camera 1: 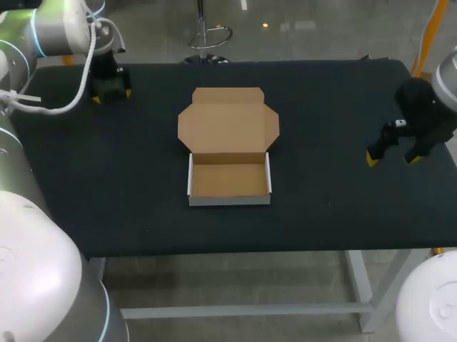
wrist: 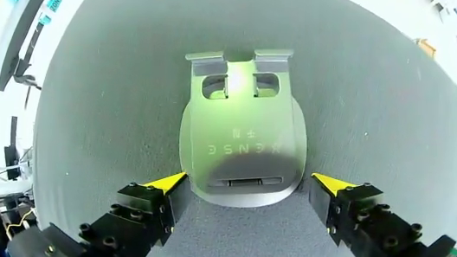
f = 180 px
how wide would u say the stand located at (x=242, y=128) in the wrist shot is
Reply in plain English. Maybe 0.083 m.
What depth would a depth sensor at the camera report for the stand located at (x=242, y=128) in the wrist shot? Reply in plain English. Approximately 0.099 m.
